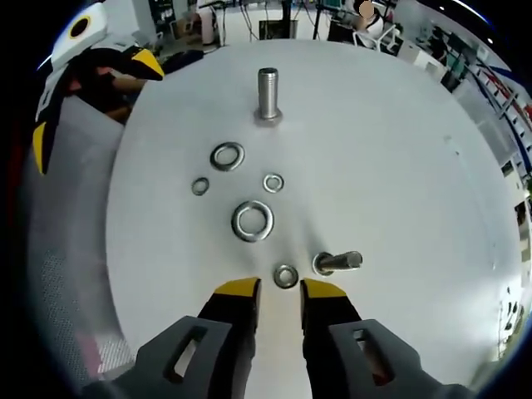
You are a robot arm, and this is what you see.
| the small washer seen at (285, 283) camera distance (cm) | 12.3 |
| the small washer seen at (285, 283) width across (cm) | 1.8 |
